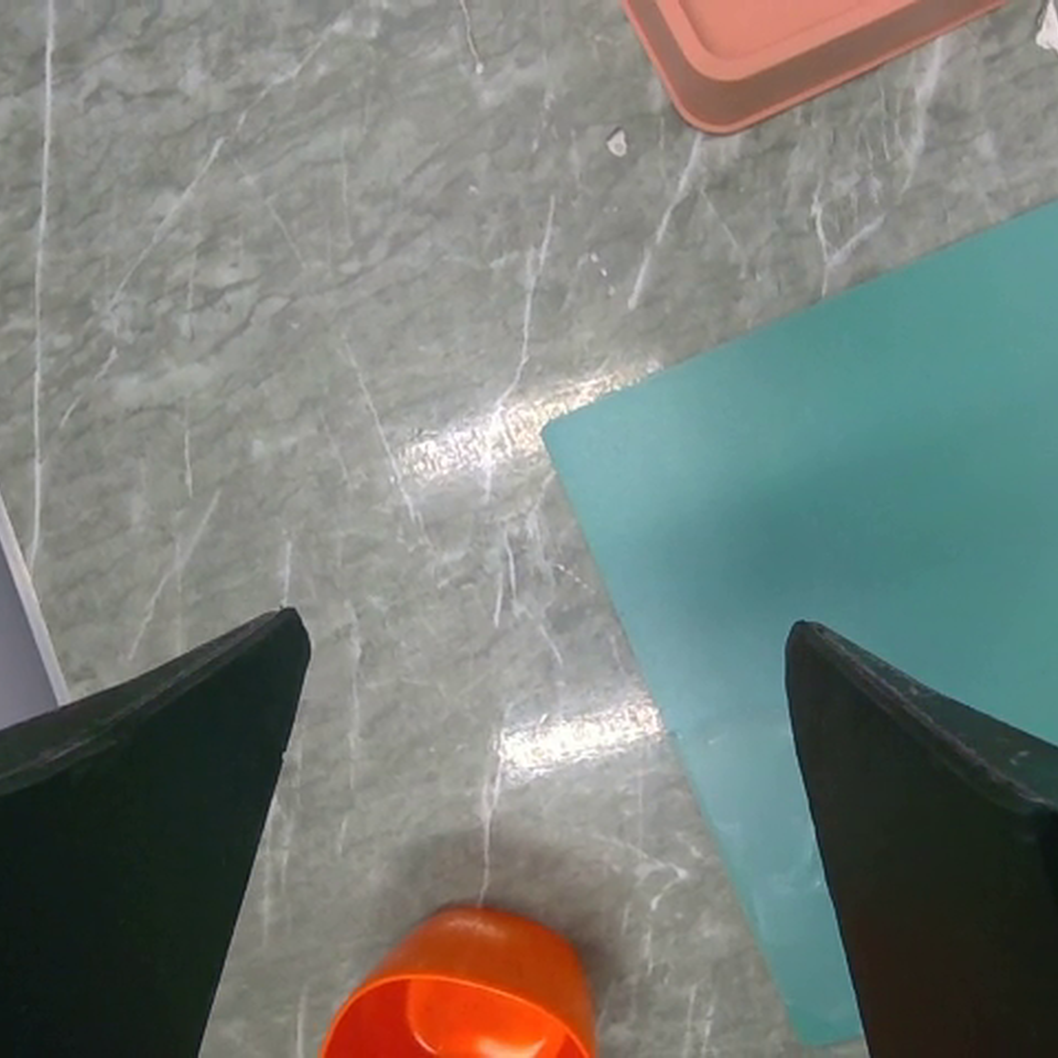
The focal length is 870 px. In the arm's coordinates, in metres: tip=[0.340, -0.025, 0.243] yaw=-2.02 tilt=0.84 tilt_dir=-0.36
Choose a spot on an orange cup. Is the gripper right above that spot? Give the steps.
Orange cup: at (481, 981)
Spot straight below the gripper: (615, 552)
Gap right in the picture ≈ -0.044 m
Gap up in the picture ≈ -0.159 m
Picture right, in the arm's axes = (cos(yaw), sin(yaw)) = (cos(-2.02), sin(-2.02)) = (-0.434, -0.901)
Picture up, in the arm's axes = (-sin(yaw), cos(yaw)) = (0.901, -0.434)
Move = gap right × picture right + gap up × picture up = -0.044 × (-0.434, -0.901) + (-0.159) × (0.901, -0.434) = (-0.124, 0.109) m
Target = tip + move = (0.340, -0.025) + (-0.124, 0.109) = (0.216, 0.084) m
Distance to move = √((-0.124)² + 0.109²) = 0.165 m
Lined up (within 0.02 m)? 0.165 ≥ 0.02, so no
